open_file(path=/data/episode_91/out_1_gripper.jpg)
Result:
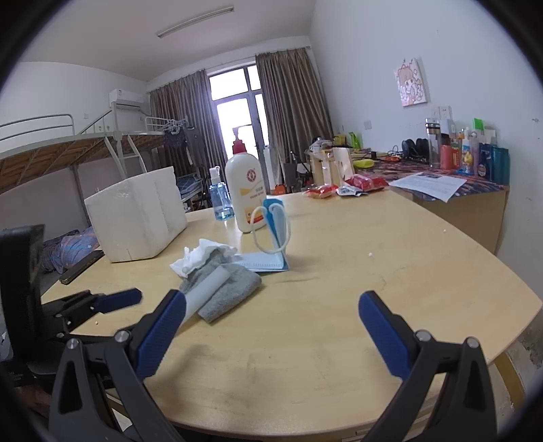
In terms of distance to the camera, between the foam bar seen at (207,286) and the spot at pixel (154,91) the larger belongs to the spot at pixel (154,91).
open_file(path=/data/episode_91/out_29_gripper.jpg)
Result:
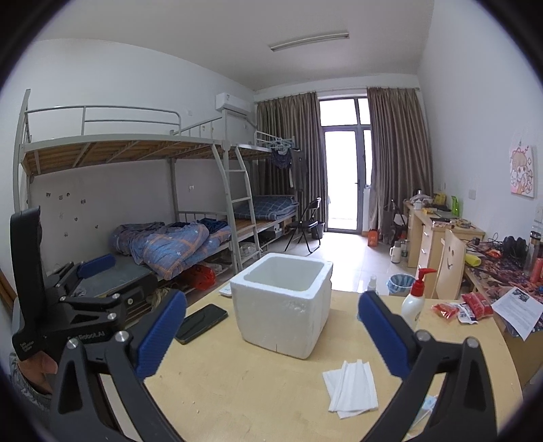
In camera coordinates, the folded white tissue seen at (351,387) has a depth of 0.27 m.
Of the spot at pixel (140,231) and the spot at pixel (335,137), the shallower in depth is the spot at pixel (140,231).
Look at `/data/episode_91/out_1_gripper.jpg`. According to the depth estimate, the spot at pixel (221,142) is 3.52 m from the camera.
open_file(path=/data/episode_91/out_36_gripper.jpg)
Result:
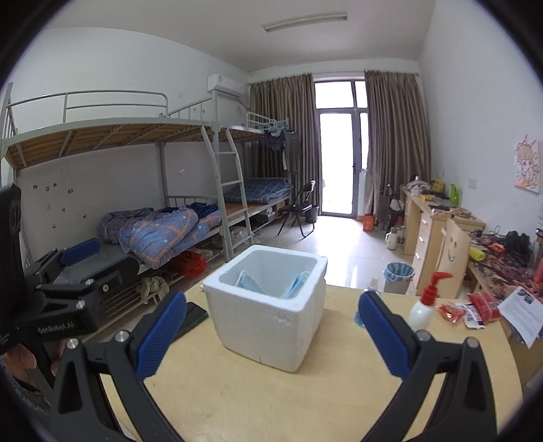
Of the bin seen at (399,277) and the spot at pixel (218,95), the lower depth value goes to the bin seen at (399,277).
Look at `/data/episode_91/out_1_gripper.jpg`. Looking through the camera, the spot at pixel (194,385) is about 0.12 m away.
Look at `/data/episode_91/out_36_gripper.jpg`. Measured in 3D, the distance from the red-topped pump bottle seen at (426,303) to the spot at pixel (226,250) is 2.10 m.
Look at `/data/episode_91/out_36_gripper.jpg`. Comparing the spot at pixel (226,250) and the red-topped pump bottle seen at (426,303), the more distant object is the spot at pixel (226,250).
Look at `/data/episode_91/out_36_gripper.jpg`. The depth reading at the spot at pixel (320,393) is 0.26 m.
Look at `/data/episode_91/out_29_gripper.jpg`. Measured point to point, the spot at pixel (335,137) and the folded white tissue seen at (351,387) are 3.93 m apart.
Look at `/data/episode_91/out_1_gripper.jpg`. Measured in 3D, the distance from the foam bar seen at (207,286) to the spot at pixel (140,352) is 0.15 m.
